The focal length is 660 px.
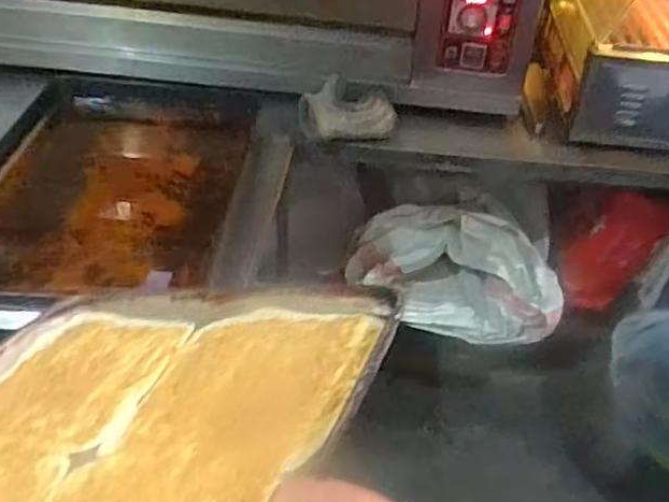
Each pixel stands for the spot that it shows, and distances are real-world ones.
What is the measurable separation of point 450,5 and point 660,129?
21.45 inches

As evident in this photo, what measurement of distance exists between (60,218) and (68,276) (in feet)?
0.44

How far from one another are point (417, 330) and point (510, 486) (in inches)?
17.83

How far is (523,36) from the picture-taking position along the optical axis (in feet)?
4.39

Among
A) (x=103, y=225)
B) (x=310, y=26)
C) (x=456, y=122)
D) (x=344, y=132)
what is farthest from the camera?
(x=456, y=122)

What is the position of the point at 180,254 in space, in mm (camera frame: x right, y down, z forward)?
(-236, 5, 1056)

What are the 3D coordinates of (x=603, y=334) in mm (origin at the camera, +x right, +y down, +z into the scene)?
(738, 230, 1751)

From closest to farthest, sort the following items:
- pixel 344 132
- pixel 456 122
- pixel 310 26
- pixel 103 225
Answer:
1. pixel 103 225
2. pixel 344 132
3. pixel 310 26
4. pixel 456 122

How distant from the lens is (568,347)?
1779 millimetres

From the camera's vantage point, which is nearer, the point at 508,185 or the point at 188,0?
the point at 188,0

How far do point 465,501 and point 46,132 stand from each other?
1.22 meters

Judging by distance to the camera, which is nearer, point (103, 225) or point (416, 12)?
point (103, 225)

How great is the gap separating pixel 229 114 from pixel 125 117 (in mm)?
209

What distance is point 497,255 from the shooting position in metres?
1.62

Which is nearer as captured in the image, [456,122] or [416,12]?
[416,12]

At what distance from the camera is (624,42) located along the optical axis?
1.37m

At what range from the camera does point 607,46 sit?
1.31 m

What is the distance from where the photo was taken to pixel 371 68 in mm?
1462

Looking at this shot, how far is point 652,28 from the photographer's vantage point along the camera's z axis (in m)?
1.45

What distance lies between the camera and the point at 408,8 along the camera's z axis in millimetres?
1345

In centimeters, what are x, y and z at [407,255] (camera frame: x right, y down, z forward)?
(19.1, 1.1, 171.9)

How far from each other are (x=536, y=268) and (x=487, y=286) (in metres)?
0.14

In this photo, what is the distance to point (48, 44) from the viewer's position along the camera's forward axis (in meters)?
1.51
